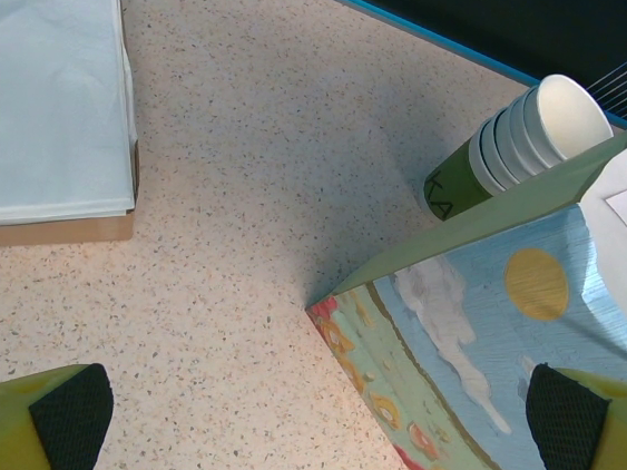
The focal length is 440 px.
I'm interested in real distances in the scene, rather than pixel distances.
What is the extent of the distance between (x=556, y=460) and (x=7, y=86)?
359mm

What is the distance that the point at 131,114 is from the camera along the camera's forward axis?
329 millimetres

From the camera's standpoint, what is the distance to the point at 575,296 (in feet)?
0.526

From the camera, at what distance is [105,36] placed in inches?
13.00

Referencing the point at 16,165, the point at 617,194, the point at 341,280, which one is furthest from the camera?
the point at 341,280

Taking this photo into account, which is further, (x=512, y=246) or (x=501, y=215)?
(x=501, y=215)

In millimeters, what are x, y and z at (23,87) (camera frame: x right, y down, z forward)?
(-200, -102, 294)

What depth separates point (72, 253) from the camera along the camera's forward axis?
330 mm

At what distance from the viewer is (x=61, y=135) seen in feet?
0.965

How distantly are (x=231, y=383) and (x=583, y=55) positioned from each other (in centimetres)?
66.7

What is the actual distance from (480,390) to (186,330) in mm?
221

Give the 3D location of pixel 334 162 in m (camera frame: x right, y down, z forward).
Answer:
(0.022, -0.077, 0.455)

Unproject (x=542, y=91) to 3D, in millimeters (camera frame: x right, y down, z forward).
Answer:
(184, -114, 343)

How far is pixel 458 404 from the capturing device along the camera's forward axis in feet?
0.846

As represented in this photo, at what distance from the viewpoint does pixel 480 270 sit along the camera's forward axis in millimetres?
201

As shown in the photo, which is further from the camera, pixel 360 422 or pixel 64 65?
pixel 360 422

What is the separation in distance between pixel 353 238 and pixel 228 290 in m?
0.137

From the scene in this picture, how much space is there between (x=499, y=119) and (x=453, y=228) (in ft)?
0.572

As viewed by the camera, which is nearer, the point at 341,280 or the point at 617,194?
the point at 617,194

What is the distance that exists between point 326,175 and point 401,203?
0.090 meters

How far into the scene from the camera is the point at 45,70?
11.93 inches

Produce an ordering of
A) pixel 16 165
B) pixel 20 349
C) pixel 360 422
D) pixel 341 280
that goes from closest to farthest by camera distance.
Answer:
pixel 16 165, pixel 20 349, pixel 360 422, pixel 341 280

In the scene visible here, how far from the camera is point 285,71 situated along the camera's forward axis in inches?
18.44
